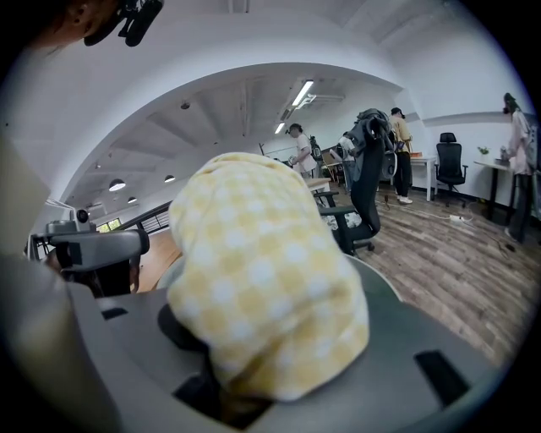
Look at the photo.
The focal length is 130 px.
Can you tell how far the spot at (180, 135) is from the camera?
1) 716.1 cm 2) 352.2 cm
2
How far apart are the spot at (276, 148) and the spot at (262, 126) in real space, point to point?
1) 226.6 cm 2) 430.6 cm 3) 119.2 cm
3
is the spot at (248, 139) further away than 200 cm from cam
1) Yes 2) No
1
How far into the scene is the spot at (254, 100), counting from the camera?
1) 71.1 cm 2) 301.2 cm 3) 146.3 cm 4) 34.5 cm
2
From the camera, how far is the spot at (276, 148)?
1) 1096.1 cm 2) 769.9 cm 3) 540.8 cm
3
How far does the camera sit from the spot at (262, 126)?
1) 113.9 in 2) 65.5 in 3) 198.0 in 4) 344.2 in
3
